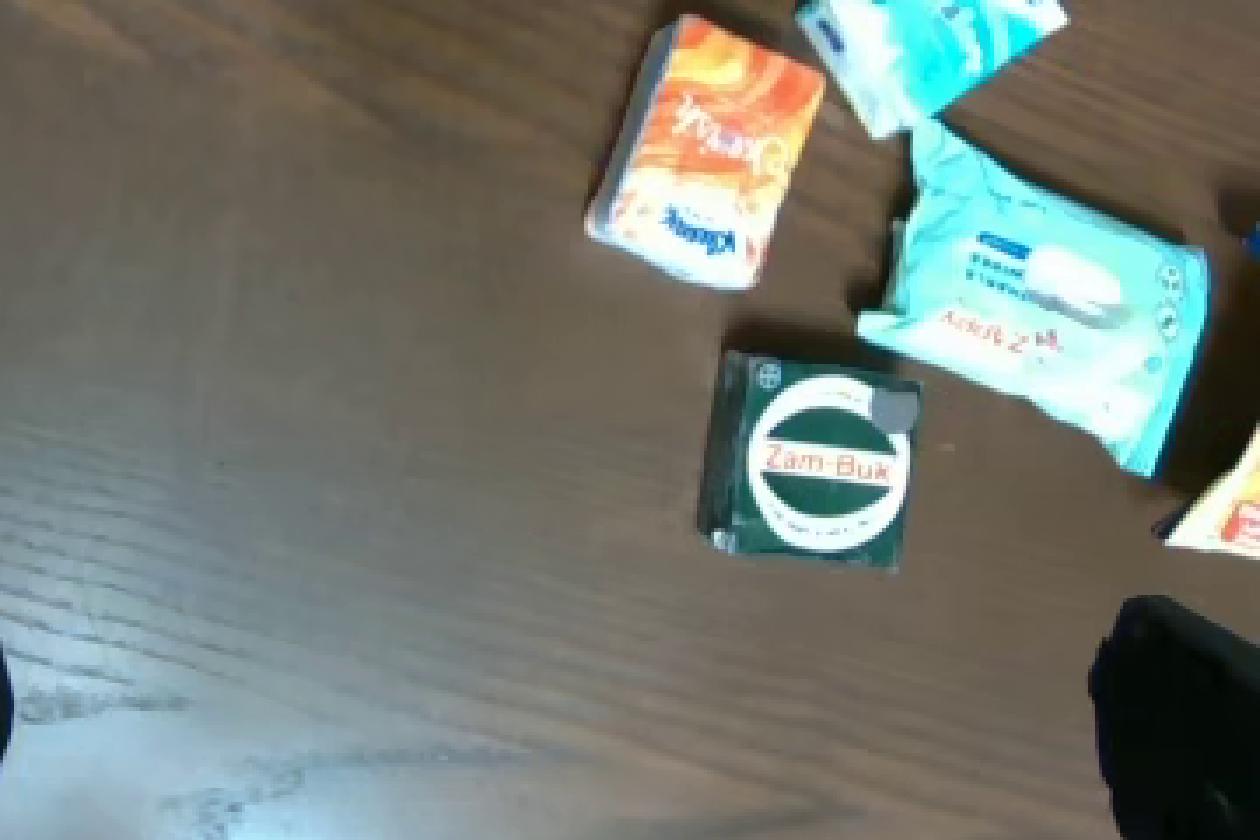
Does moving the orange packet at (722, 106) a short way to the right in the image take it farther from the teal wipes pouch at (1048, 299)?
no
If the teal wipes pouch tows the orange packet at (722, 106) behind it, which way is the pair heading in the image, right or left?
right
